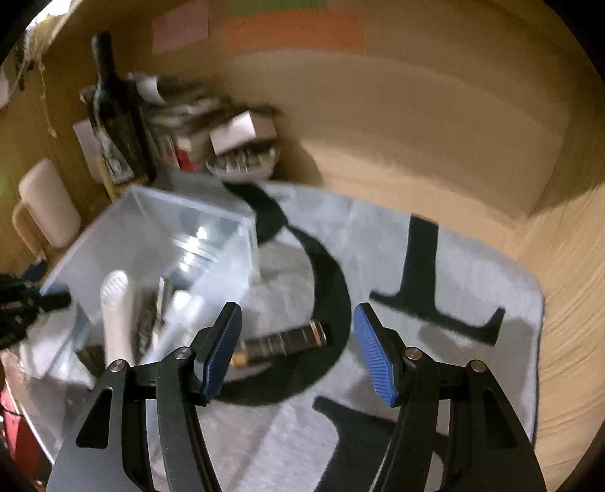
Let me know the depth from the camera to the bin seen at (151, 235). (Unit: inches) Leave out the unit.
9.7
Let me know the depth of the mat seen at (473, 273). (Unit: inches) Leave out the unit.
8.8
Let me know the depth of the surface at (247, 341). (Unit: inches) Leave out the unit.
7.1
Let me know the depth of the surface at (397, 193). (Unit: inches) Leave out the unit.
12.9
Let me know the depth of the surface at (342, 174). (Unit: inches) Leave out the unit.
13.5
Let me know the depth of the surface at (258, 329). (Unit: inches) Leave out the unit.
7.6
